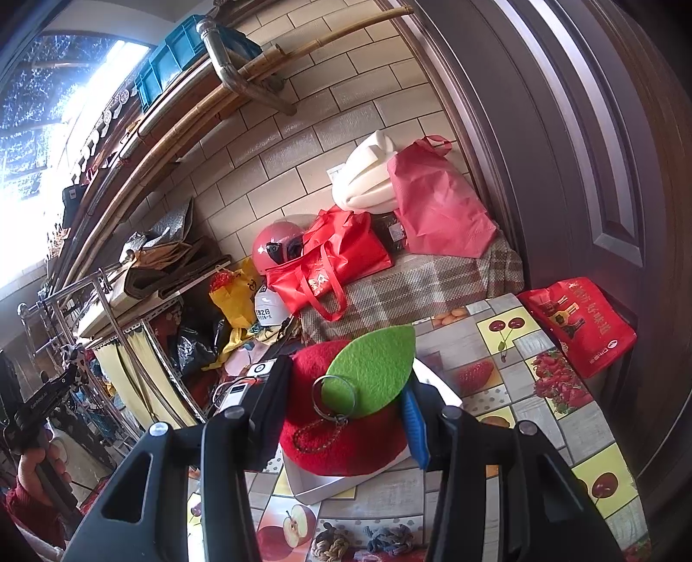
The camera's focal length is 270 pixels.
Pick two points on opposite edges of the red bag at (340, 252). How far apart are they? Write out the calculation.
Physical size ≈ 39.2 cm
Edges: (287, 307), (370, 223)
Size in the image = √((370 - 287)² + (307 - 223)²) = 118 px
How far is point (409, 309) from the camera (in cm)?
81.7
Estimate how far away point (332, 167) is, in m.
1.024
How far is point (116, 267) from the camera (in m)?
0.840
